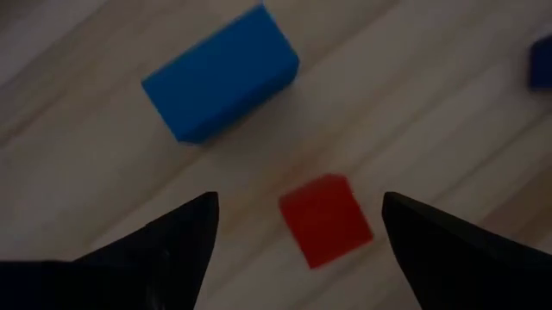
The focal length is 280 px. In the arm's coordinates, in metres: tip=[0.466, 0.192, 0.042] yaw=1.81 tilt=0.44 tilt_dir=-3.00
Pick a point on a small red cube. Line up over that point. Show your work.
Small red cube: at (326, 219)
Spot straight below the gripper: (302, 205)
Error right in the image ≈ 0.010 m
Error up in the image ≈ -0.006 m
Image right, in the arm's axes = (cos(yaw), sin(yaw)) = (cos(1.81), sin(1.81)) = (-0.237, 0.972)
Image up, in the arm's axes = (-sin(yaw), cos(yaw)) = (-0.972, -0.237)
Move = error right × image right + error up × image up = 0.010 × (-0.237, 0.972) + (-0.006) × (-0.972, -0.237) = (0.003, 0.011) m
Target = tip + move = (0.466, 0.192) + (0.003, 0.011) = (0.469, 0.203) m
Length of the move = √(0.003² + 0.011²) = 0.011 m
Already lined up (within 0.02 m)? 0.011 < 0.02, so yes
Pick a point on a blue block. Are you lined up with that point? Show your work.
Blue block: at (219, 73)
Spot straight below the gripper: (302, 205)
Error right in the image ≈ -0.034 m
Error up in the image ≈ 0.054 m
Image right, in the arm's axes = (cos(yaw), sin(yaw)) = (cos(1.81), sin(1.81)) = (-0.237, 0.972)
Image up, in the arm's axes = (-sin(yaw), cos(yaw)) = (-0.972, -0.237)
Move = error right × image right + error up × image up = -0.034 × (-0.237, 0.972) + 0.054 × (-0.972, -0.237) = (-0.044, -0.046) m
Target = tip + move = (0.466, 0.192) + (-0.044, -0.046) = (0.422, 0.146) m
Length of the move = √((-0.044)² + (-0.046)²) = 0.064 m
Lined up (within 0.02 m)? 0.064 ≥ 0.02, so no
